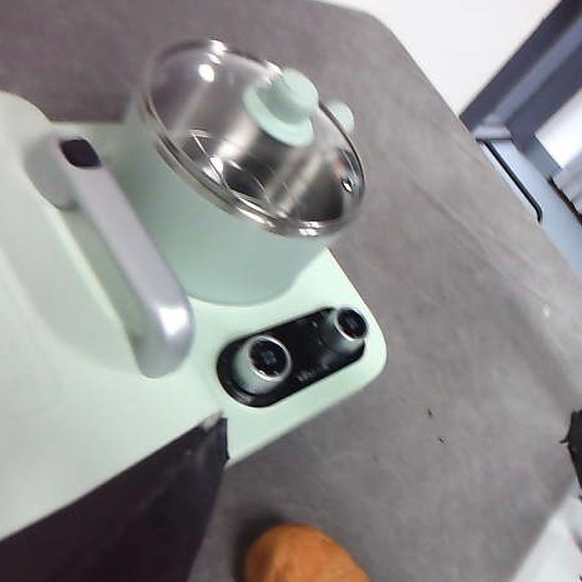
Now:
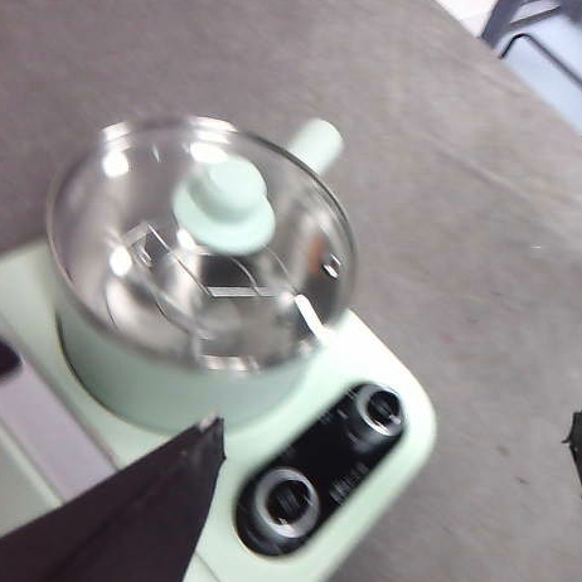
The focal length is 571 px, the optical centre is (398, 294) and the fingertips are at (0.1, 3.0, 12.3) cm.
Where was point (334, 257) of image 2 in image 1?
[350, 178]
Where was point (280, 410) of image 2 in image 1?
[266, 302]
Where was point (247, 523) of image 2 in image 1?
[227, 373]
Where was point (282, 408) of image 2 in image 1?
[268, 302]
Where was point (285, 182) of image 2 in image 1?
[320, 122]
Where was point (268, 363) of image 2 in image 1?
[280, 223]
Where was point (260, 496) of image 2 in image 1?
[244, 349]
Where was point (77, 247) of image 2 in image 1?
[164, 105]
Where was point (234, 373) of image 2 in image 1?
[254, 221]
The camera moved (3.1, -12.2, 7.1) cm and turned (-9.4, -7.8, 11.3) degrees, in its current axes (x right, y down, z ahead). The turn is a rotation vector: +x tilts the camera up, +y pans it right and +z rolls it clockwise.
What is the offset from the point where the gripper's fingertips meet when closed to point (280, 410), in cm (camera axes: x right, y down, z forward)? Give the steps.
In image 1: (266, 302)
Lens distortion: small
Without the rotation = (266, 302) rotated by (9.4, 7.8, -11.3) degrees = (340, 227)
Shift in y = 227 - 410 = -183 px
Pixels from centre = 227 - 294 = -67 px
Depth = (focal length · move down - pixels from centre · move ahead) / shift = (571 · (-12.2) - (-67) · 7.1) / (-183) = (-6966.2 - (-475.7)) / (-183) = -6490.5 / (-183) = 35.5 cm
Right of the camera = (x - centre x) · depth / focal length = (280 - 398) · 35.5 / 571 = -7.3 cm
Down from the camera = (y - centre y) · depth / focal length = (410 - 294) · 35.5 / 571 = 7.2 cm
From the fingertips = (right, down, depth) - fingertips = (-7.3, 7.2, 35.5) - (0.1, 3.0, 12.3) = (-7.4, 4.2, 23.2) cm
Between the fingers? no
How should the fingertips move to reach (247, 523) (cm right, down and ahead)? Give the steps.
In image 1: (227, 373)
Lens distortion: small
Without the rotation = (227, 373) rotated by (9.4, 7.8, -11.3) degrees = (319, 301)
Shift in y = 301 - 523 = -222 px
Pixels from centre = 301 - 294 = 7 px
Depth = (focal length · move down - pixels from centre · move ahead) / shift = (571 · (-12.2) - 7 · 7.1) / (-222) = (-6966.2 - 49.7) / (-222) = -7015.9 / (-222) = 31.6 cm
Right of the camera = (x - centre x) · depth / focal length = (247 - 398) · 31.6 / 571 = -8.4 cm
Down from the camera = (y - centre y) · depth / focal length = (523 - 294) · 31.6 / 571 = 12.7 cm
From the fingertips = (right, down, depth) - fingertips = (-8.4, 12.7, 31.6) - (0.1, 3.0, 12.3) = (-8.5, 9.7, 19.3) cm
Between the fingers? no
